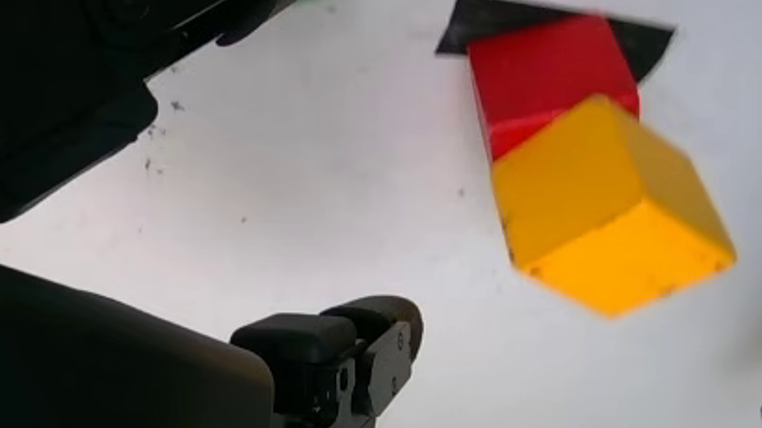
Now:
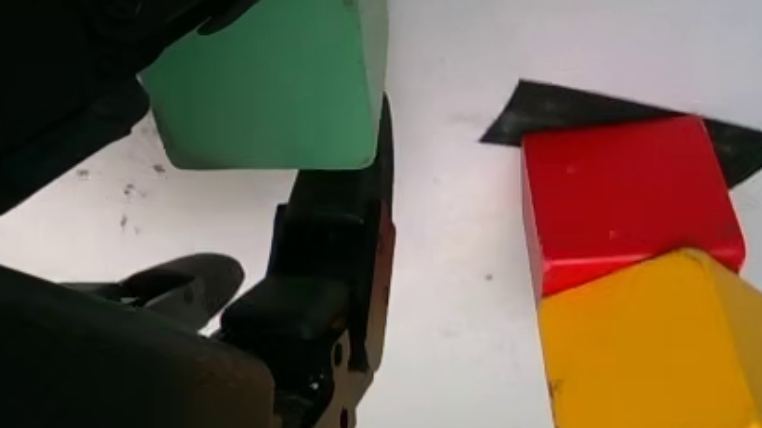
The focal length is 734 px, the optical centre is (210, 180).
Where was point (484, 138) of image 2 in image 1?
[438, 50]
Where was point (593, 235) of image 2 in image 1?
[524, 102]
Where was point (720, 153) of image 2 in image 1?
[623, 45]
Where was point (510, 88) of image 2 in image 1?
[451, 2]
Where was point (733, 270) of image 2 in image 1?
[631, 113]
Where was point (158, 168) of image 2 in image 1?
[174, 106]
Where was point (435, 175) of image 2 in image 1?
[403, 92]
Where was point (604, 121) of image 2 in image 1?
[530, 27]
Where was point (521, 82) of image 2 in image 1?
out of view
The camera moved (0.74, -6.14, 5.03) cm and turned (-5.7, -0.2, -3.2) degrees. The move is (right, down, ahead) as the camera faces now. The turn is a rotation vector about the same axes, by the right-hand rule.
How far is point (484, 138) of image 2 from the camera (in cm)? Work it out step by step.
In image 1: (438, 50)
Lens distortion: small
Corrected for the turn = (438, 50) rotated by (5.7, 0.2, 3.2) degrees = (455, -14)
Disparity in y = -14 - 138 = -152 px
Pixels from centre = -14 - 180 = -194 px
Depth = (focal length × move down - pixels from centre × move ahead) / disparity = (734 × (-6.14) - (-194) × 5.03) / (-152) = (-4506.76 - (-975.82)) / (-152) = -3530.94 / (-152) = 23.2 cm
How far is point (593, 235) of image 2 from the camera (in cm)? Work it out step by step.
In image 1: (524, 102)
Lens distortion: small
Corrected for the turn = (524, 102) rotated by (5.7, 0.2, 3.2) degrees = (538, 45)
Disparity in y = 45 - 235 = -190 px
Pixels from centre = 45 - 180 = -135 px
Depth = (focal length × move down - pixels from centre × move ahead) / disparity = (734 × (-6.14) - (-135) × 5.03) / (-190) = (-4506.76 - (-679.05)) / (-190) = -3827.71 / (-190) = 20.1 cm
